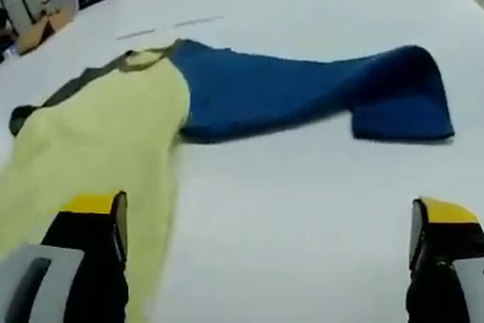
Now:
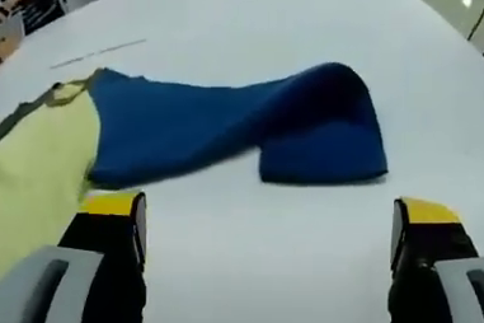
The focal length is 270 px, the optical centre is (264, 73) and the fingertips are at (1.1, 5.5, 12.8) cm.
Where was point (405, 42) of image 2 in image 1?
[465, 38]
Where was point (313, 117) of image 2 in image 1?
[394, 89]
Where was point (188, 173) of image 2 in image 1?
[286, 130]
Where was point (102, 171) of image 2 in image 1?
[196, 126]
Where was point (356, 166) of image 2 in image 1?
[430, 129]
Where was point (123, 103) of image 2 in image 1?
[211, 70]
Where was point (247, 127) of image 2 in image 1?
[338, 94]
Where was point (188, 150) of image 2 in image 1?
[285, 111]
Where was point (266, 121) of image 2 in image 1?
[356, 90]
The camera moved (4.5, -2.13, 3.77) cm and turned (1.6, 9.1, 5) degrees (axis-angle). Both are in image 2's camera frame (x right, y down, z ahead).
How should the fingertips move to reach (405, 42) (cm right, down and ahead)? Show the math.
Same point in image 1: (465, 38)
Lens distortion: too large to triangulate
Depth by eye: about 26.4 cm
Right of the camera: about 15.3 cm
Down from the camera: about -3.3 cm
From the fingertips = (right, down, depth) - fingertips = (15.3, -3.3, 26.4) - (1.1, 5.5, 12.8) = (14.2, -8.8, 13.6) cm
Between the fingers? no
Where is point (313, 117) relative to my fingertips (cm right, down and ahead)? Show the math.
Same point in image 1: (394, 89)
Lens distortion: too large to triangulate
Depth by eye: about 20.1 cm
Right of the camera = (x - centre x) * depth / focal length = (313 - 264) * 20.1 / 270 = 3.6 cm
Down from the camera = (y - centre y) * depth / focal length = (117 - 73) * 20.1 / 270 = 3.3 cm
From the fingertips = (right, down, depth) - fingertips = (3.6, 3.3, 20.1) - (1.1, 5.5, 12.8) = (2.5, -2.2, 7.3) cm
Between the fingers? no
